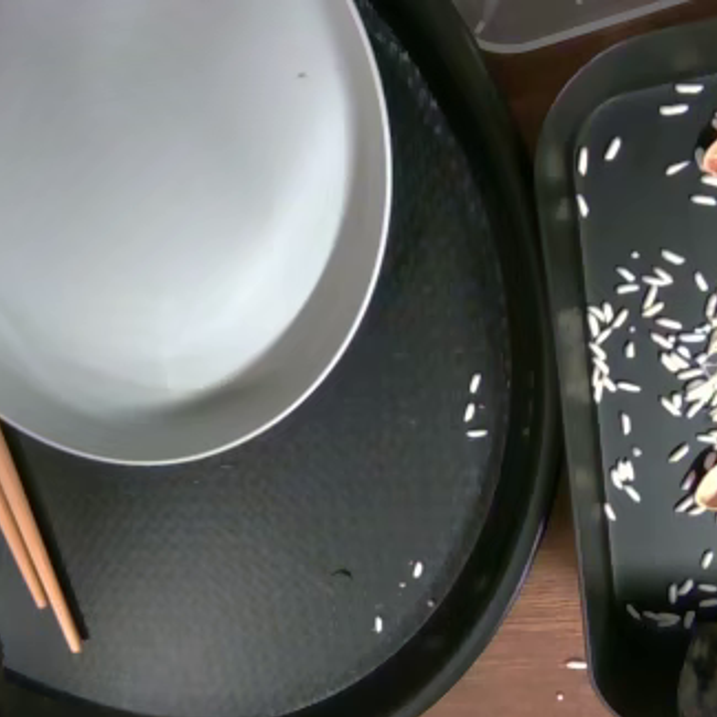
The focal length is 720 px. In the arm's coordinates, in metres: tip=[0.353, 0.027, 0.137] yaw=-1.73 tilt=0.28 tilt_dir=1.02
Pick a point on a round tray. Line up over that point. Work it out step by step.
Round tray: pixel (272, 640)
Where the gripper would land: (456, 369)
Error right in the picture ≈ -0.065 m
Error up in the picture ≈ -0.118 m
Picture right, in the arm's axes = (cos(yaw), sin(yaw)) = (cos(-1.73), sin(-1.73)) = (-0.159, -0.987)
Picture up, in the arm's axes = (-sin(yaw), cos(yaw)) = (0.987, -0.159)
Move = error right · picture right + error up · picture up = -0.065 · (-0.159, -0.987) + (-0.118) · (0.987, -0.159) = (-0.106, 0.083) m
New position = tip + move = (0.353, 0.027) + (-0.106, 0.083) = (0.247, 0.110) m
Length of the move = √((-0.106)² + 0.083²) = 0.135 m
Lined up before the move (within 0.02 m)? 0.135 ≥ 0.02, so no
